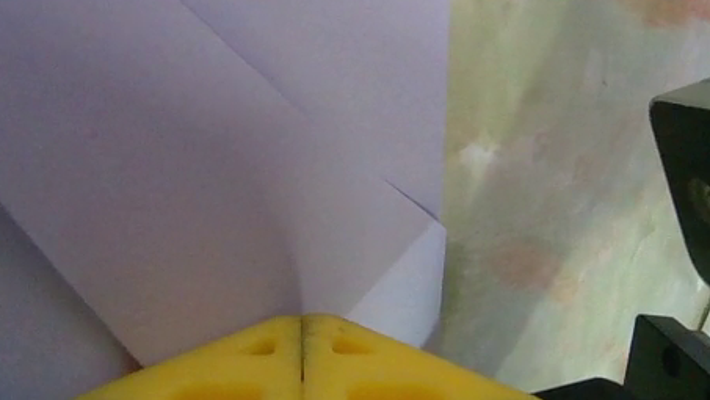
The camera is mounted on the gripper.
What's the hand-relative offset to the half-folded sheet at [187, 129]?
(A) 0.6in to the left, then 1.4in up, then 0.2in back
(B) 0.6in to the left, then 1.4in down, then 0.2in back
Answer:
(A)
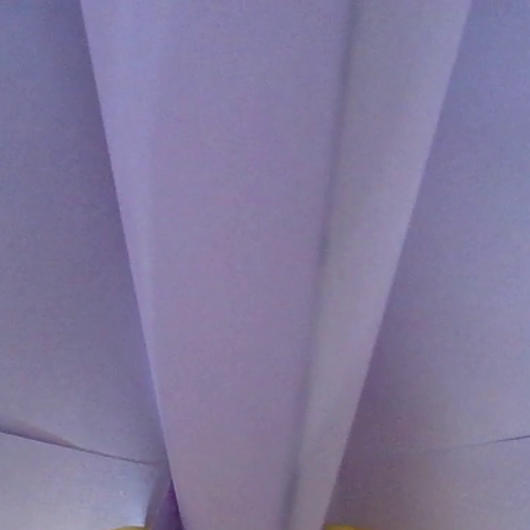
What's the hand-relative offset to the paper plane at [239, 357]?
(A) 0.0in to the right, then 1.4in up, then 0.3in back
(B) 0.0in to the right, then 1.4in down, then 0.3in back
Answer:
(A)
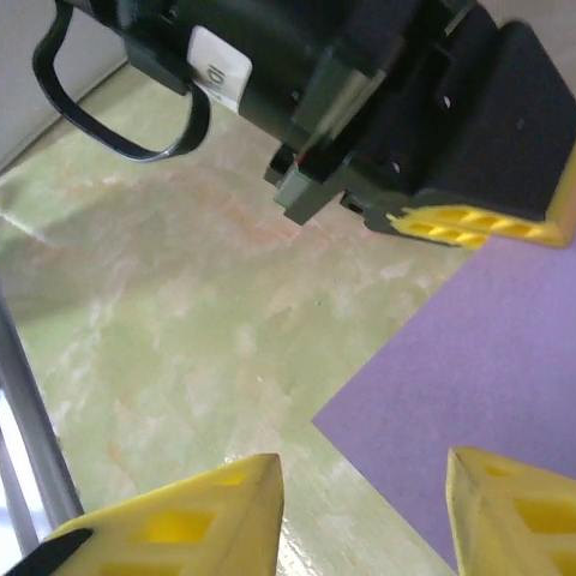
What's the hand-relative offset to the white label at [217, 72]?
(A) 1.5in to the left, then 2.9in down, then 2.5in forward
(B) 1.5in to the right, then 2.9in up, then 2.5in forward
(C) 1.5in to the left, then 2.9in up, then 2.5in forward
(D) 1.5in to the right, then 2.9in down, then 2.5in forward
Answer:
(C)
